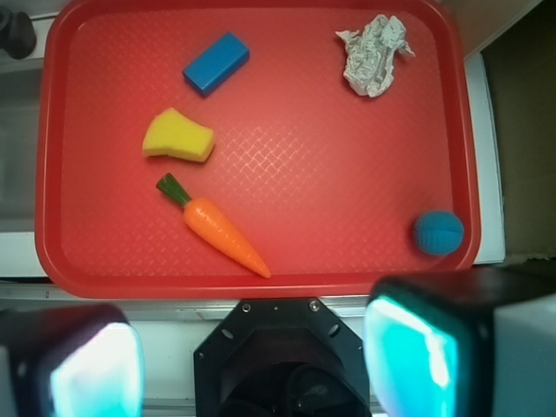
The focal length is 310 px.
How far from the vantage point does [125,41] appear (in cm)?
29.7

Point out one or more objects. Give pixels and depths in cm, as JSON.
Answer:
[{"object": "blue block", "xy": [217, 62], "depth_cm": 28.9}, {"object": "knitted ball", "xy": [439, 233], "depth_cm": 26.9}, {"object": "toy carrot", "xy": [217, 227], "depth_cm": 26.1}, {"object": "red tray", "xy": [346, 217], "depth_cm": 29.8}, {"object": "crumpled paper", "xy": [373, 54], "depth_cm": 29.0}, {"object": "yellow sponge wedge", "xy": [177, 137], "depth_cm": 26.1}]

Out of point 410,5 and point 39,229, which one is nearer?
point 39,229

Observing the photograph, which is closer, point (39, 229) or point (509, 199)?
point (39, 229)

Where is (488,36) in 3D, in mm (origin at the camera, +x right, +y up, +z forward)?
(193, 157, 276)

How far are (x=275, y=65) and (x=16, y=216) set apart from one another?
0.961 feet

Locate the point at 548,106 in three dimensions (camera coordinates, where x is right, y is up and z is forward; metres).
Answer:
(0.242, 0.091, 0.267)

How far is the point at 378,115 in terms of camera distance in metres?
0.31

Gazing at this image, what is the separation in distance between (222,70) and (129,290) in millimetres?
218

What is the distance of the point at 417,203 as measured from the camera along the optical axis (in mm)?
307

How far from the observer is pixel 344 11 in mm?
321

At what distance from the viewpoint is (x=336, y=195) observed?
0.983 ft

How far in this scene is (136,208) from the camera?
0.28m

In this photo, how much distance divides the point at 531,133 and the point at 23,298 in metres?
0.51

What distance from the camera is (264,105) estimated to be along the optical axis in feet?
0.99

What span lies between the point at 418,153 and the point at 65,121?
347 millimetres

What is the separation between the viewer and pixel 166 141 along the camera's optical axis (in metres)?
0.26

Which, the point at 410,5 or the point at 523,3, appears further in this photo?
the point at 410,5
